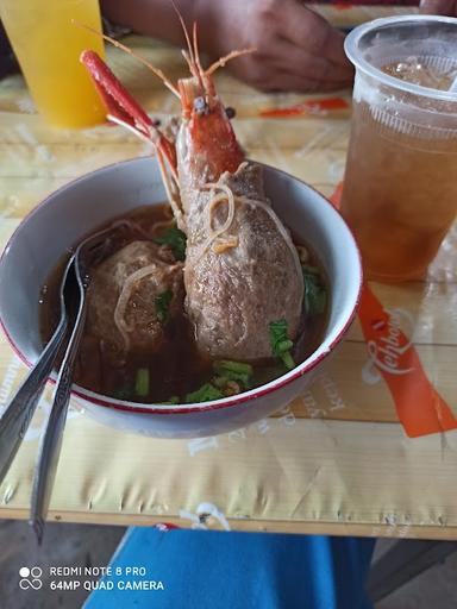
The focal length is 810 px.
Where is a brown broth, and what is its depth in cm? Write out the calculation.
Position in the image: (177, 343)
Endpoints: (42, 326), (308, 355)
Span in the image = √((308 - 42)² + (355 - 326)²) = 268 px
Real span ≈ 13.7 cm
Depth = focal length × real span / span in the image = 810 × 13.7 / 268 = 41.4 cm
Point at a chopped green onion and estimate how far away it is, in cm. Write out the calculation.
Position in the image: (281, 343)
Endpoints: (275, 321), (289, 369)
Span in the image = √((289 - 275)² + (369 - 321)²) = 50 px
Real span ≈ 2.4 cm
Depth = focal length × real span / span in the image = 810 × 2.4 / 50 = 38.9 cm
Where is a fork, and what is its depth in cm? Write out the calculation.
Position in the image: (63, 382)
Endpoints: (37, 539), (99, 232)
Span in the image = √((99 - 37)² + (539 - 232)²) = 313 px
Real span ≈ 12.6 cm
Depth = focal length × real span / span in the image = 810 × 12.6 / 313 = 32.6 cm
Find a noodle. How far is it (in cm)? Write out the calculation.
Position in the image: (280, 231)
Endpoints: (244, 196), (302, 289)
Span in the image = √((302 - 244)² + (289 - 196)²) = 110 px
Real span ≈ 5.4 cm
Depth = focal length × real span / span in the image = 810 × 5.4 / 110 = 39.8 cm
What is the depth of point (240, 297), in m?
0.383
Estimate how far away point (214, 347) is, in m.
0.398
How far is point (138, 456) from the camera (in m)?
0.393
